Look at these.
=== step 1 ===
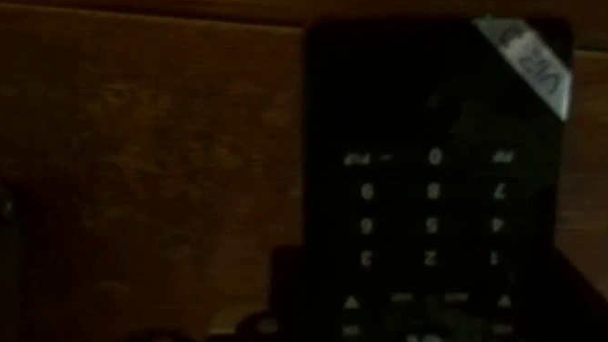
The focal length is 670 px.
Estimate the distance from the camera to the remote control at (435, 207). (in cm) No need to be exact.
15 cm
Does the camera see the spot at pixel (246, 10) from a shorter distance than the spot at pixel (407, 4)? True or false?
true
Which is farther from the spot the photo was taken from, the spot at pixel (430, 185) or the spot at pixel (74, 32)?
the spot at pixel (74, 32)
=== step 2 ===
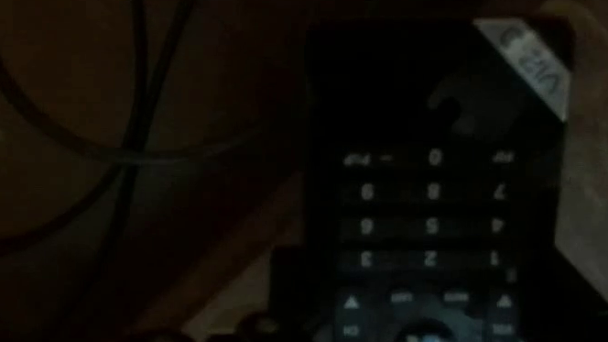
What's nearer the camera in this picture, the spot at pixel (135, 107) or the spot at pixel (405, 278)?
the spot at pixel (405, 278)
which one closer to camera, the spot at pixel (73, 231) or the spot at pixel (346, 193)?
the spot at pixel (346, 193)
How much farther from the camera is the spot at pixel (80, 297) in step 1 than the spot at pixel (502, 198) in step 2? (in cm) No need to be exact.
19 cm
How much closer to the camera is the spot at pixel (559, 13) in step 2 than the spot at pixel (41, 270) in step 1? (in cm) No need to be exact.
13 cm
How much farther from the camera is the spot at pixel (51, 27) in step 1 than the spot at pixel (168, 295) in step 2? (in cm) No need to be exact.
9 cm
